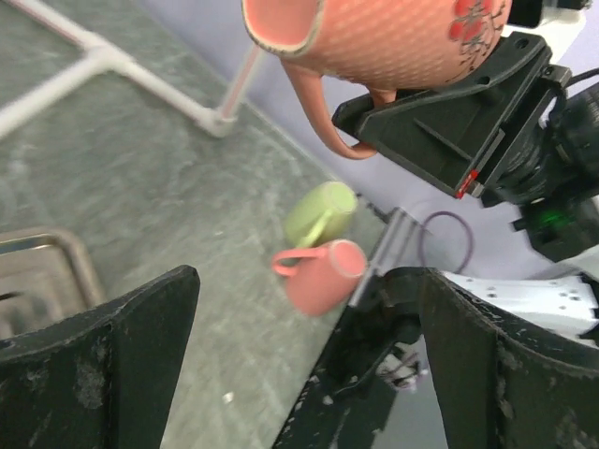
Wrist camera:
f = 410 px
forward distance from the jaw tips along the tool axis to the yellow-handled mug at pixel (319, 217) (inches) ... 11
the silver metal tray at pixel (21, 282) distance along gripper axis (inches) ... 5
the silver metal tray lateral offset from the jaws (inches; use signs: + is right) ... -12
